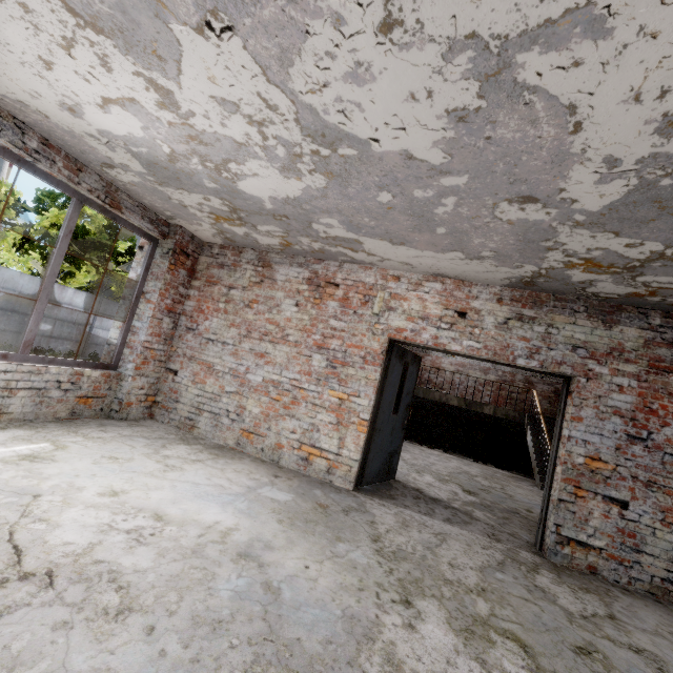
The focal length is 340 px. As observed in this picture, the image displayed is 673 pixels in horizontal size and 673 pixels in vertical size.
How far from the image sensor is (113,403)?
516 cm

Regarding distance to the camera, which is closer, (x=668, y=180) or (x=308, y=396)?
(x=668, y=180)

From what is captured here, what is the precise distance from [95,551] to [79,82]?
3.46m

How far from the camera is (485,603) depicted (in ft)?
8.89

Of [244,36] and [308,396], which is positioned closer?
[244,36]

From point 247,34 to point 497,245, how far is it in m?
2.84

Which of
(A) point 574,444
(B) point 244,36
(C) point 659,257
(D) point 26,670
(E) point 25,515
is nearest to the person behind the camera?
(D) point 26,670

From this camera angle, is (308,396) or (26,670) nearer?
(26,670)

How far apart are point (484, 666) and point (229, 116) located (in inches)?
162

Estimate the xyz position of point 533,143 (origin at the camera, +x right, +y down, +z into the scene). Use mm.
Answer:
(1258, -1231, 2146)

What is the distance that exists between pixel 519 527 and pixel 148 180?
687 centimetres

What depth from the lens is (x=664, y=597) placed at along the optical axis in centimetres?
363

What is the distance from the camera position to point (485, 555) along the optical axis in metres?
3.62

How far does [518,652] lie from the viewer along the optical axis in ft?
7.32

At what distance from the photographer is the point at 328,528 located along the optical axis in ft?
10.9

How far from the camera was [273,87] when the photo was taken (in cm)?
223

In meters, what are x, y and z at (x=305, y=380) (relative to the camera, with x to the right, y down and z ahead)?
(-0.47, 0.66, 5.08)

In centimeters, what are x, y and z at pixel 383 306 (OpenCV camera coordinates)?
(69, -44, 498)

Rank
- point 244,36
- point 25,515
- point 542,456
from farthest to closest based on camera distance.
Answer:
point 542,456 > point 25,515 > point 244,36

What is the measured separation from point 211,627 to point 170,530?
3.30ft

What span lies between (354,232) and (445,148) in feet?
5.94

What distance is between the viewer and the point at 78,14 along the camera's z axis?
6.72 feet

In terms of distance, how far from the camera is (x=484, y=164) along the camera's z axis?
2.44 m
